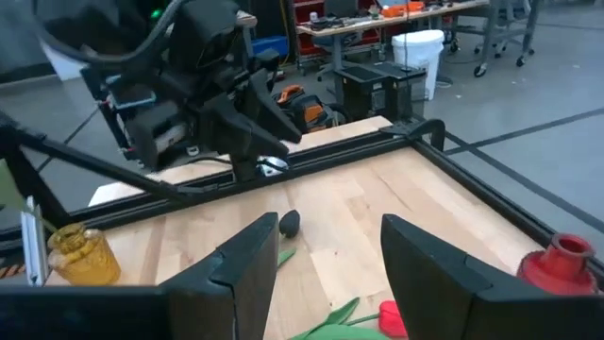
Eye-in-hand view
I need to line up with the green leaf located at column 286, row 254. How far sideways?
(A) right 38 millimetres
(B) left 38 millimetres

B

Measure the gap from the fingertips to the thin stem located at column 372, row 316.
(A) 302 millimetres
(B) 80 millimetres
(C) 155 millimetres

A

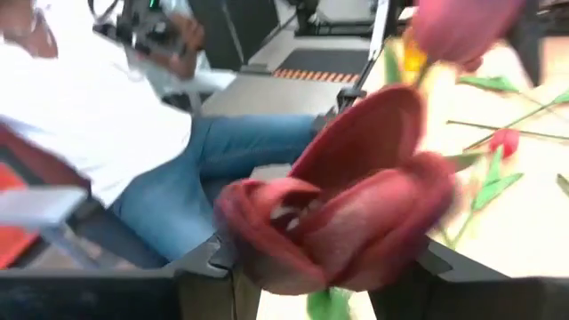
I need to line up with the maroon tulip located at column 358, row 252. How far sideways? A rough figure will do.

Right 6 millimetres.

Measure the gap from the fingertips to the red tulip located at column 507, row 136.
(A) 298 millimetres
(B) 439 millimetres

B

